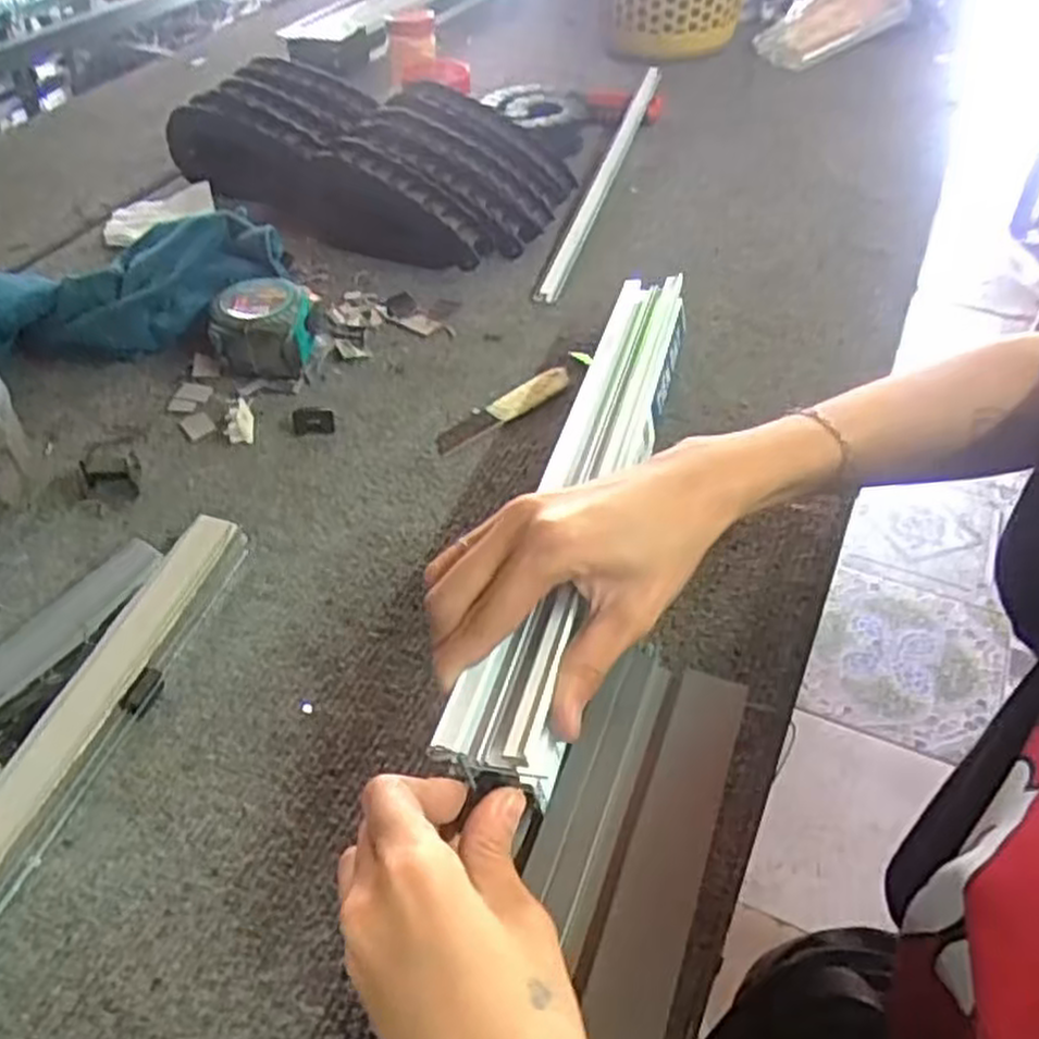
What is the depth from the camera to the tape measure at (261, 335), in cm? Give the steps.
Edge pixels: (208, 333), (312, 334)
True size parallel to the image plane ≈ 6.7 cm
Size in pixels = √((312 − 208)² + (334 − 333)²) = 104 px
Focal length ≈ 840 px
Depth = focal length × true size / size in pixels = 840 × 6.7 / 104 = 54.1 cm
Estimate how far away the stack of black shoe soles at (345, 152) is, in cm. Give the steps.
Edge pixels: (169, 115), (565, 203)
True size parallel to the image plane ≈ 32.6 cm
Size in pixels = √((565 − 169)² + (203 − 115)²) = 406 px
Depth = focal length × true size / size in pixels = 840 × 32.6 / 406 = 67.4 cm
